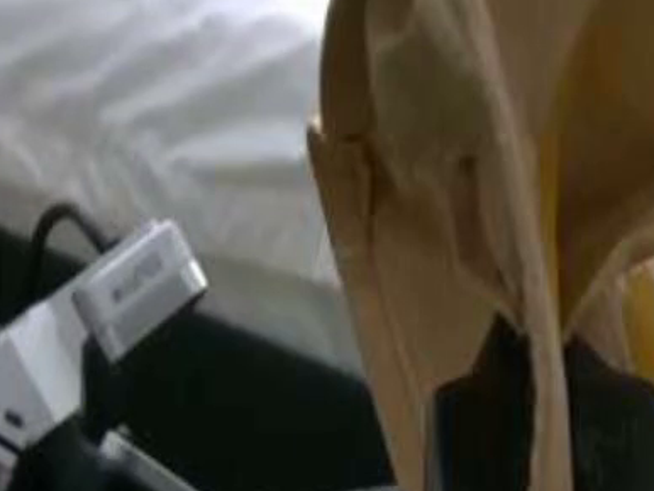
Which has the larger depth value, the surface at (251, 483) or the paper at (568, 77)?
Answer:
the surface at (251, 483)
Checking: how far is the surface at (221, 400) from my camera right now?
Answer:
70.2 cm
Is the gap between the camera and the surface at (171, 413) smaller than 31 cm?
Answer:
no
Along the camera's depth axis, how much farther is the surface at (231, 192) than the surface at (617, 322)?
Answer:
50.0 cm
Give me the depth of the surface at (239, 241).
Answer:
63.7 cm
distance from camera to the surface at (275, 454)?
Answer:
67.8 cm
